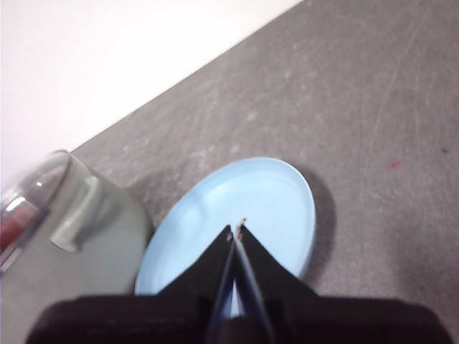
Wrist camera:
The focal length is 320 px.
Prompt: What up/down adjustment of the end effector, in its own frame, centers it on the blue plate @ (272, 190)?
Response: down 6.8 cm

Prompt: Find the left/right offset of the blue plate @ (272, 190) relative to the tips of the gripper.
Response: right 3.9 cm

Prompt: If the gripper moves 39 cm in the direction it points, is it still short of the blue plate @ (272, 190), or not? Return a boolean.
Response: false

